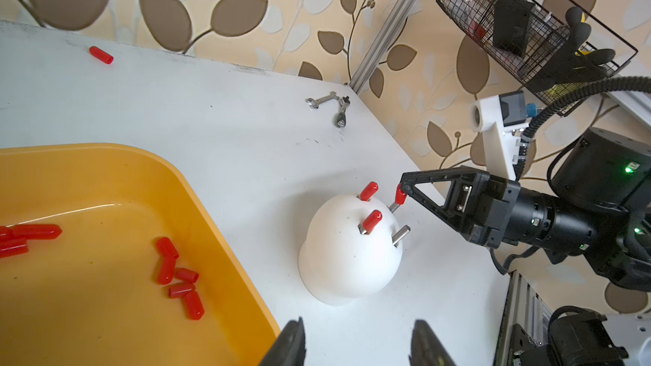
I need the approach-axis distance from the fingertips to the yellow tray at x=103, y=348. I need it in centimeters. 5.3
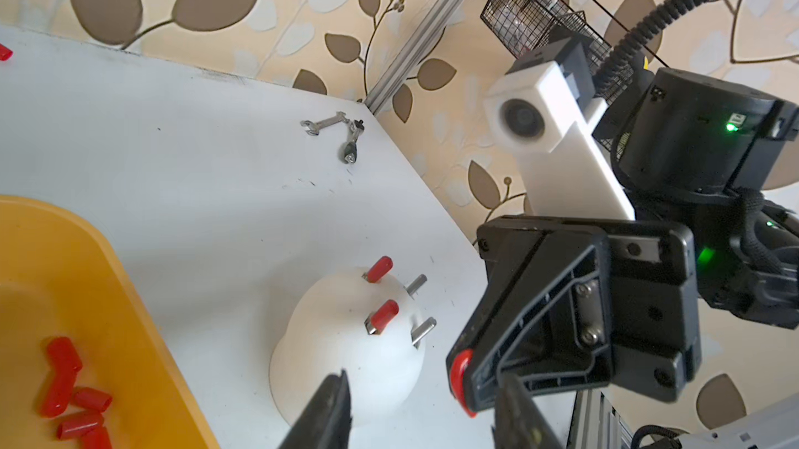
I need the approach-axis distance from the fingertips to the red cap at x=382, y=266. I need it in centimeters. 17.5
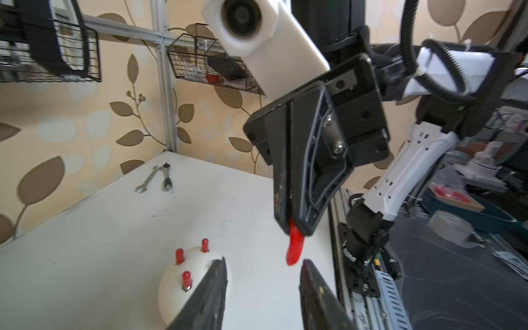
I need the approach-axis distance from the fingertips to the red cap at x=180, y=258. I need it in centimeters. 13.2
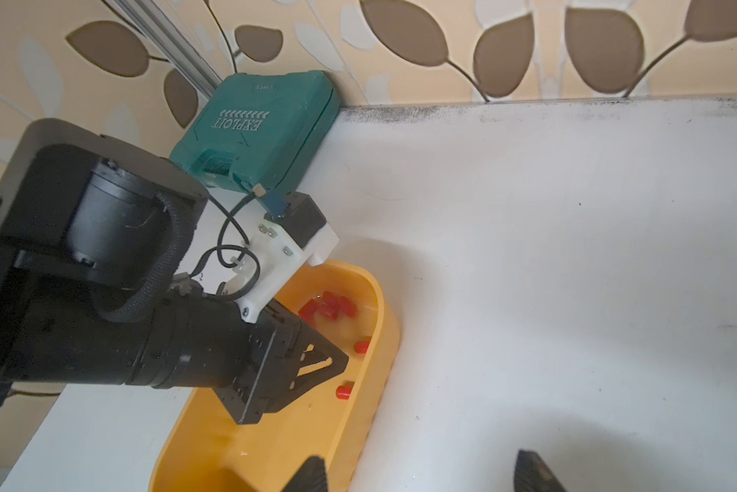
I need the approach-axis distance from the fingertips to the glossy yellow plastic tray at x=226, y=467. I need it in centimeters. 16.5
